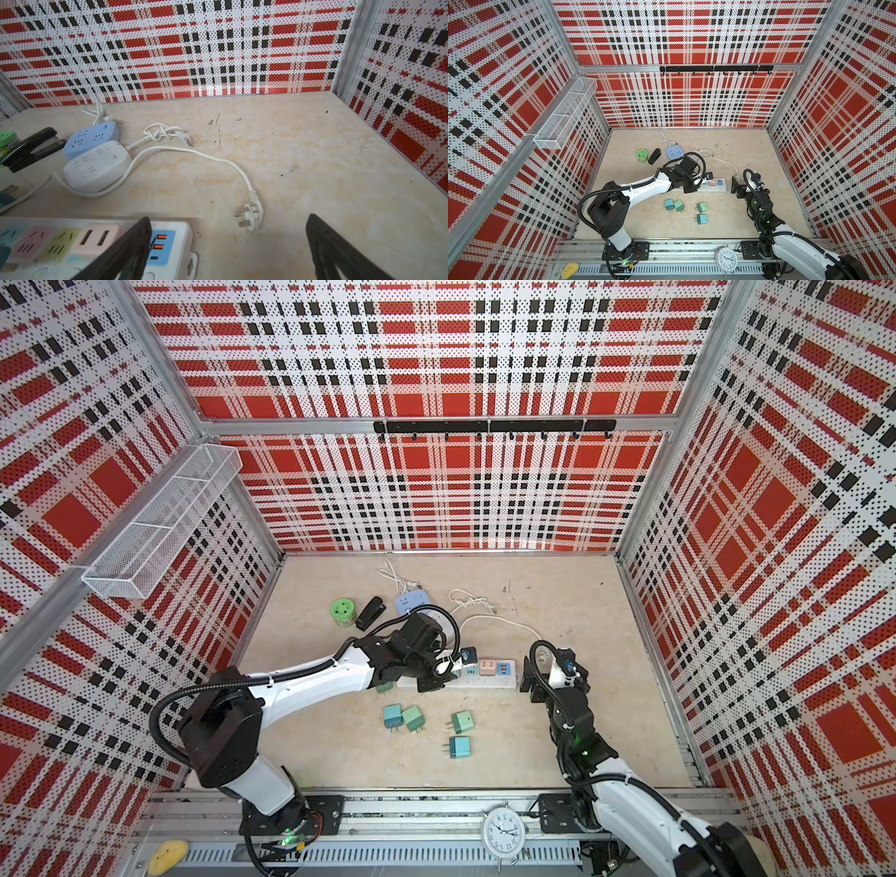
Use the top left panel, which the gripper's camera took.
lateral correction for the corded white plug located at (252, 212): Right
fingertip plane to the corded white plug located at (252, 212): 8 cm
